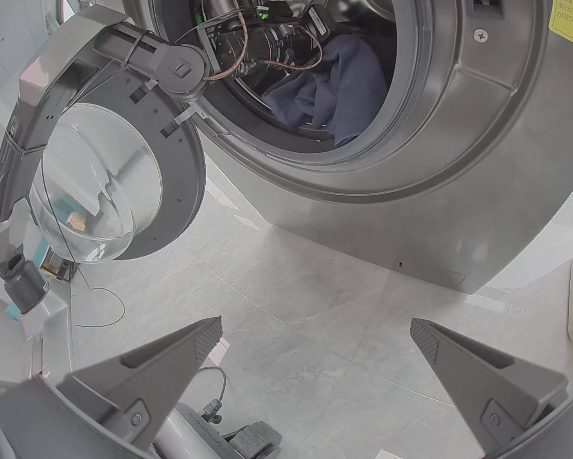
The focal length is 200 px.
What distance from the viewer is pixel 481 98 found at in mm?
79

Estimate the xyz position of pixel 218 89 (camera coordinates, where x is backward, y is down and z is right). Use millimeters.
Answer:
(-276, -221, -114)

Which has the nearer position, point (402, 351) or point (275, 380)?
point (402, 351)

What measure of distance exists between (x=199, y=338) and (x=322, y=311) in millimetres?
419

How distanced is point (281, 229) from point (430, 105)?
1.846 ft

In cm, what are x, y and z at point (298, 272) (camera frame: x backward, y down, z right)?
(-54.4, 11.6, 3.1)

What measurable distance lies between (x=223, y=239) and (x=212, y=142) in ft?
1.51

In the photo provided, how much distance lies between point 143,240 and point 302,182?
1.268 feet

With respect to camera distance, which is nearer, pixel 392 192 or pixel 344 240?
pixel 392 192

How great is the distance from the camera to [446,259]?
9.99 inches

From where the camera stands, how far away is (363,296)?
42.9cm

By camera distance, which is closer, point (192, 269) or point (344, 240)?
point (344, 240)

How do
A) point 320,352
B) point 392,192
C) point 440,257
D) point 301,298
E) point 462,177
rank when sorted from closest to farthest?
point 462,177 < point 392,192 < point 440,257 < point 320,352 < point 301,298

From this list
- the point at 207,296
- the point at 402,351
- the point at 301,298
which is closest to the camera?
the point at 402,351

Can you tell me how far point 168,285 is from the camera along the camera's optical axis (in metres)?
0.79

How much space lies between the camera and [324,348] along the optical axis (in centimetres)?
41.0

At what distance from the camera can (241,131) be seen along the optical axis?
0.986 feet

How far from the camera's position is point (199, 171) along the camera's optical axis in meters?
0.37

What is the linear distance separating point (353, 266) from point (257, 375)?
36.2 cm

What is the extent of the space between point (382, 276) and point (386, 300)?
58 mm

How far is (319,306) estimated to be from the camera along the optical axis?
467 millimetres

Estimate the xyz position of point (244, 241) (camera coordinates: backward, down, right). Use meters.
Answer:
(-0.705, 0.043, -0.147)

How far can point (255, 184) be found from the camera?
430 millimetres
